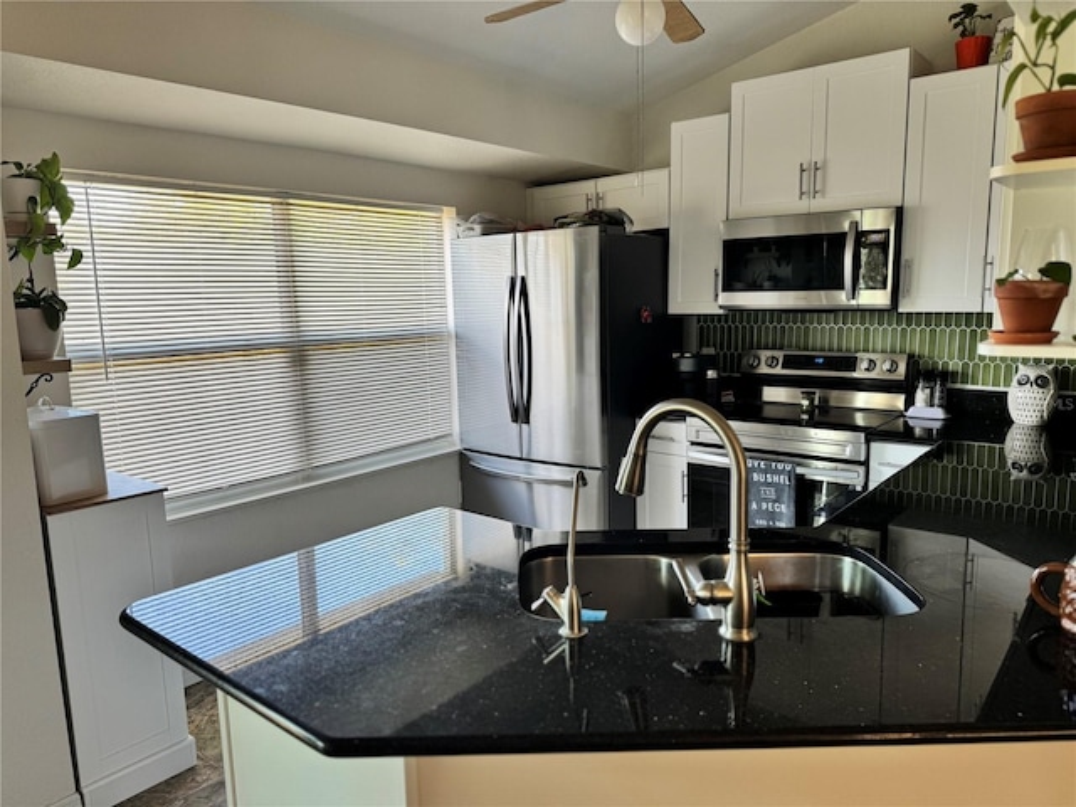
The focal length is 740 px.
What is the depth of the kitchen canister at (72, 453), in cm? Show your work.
Edges: (45, 398), (60, 505)
Real size ≈ 32.9 cm
Size in pixels = √((60 - 45)² + (505 - 398)²) = 108 px
Distance = focal length · real size / size in pixels = 740 · 32.9 / 108 = 225.4 cm
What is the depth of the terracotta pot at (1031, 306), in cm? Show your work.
Edges: (993, 294), (1067, 294)
Real size ≈ 15.8 cm
Size in pixels = 1067 - 993 = 74 px
Distance = focal length · real size / size in pixels = 740 · 15.8 / 74 = 158.0 cm
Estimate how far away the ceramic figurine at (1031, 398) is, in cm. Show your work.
Edges: (1031, 363), (1031, 426)
Real size ≈ 26.1 cm
Size in pixels = 426 - 363 = 63 px
Distance = focal length · real size / size in pixels = 740 · 26.1 / 63 = 306.6 cm
